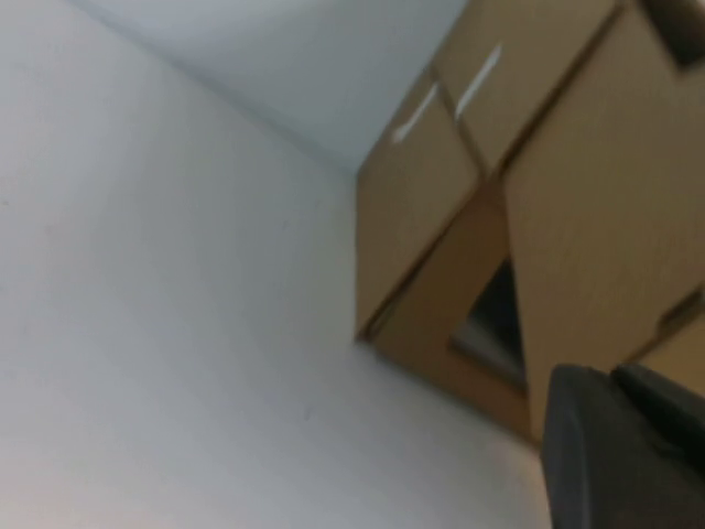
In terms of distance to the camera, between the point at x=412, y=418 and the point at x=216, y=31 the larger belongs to the point at x=216, y=31.
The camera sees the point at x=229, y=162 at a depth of 601 mm.
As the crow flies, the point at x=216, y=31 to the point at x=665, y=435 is 689 mm.
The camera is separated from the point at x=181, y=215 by 474 mm.
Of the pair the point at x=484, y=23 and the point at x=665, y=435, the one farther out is the point at x=484, y=23.
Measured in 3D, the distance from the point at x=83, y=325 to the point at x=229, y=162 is 298 mm.
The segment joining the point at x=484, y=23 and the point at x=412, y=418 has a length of 369 mm.
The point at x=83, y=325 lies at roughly 333 mm from the camera.
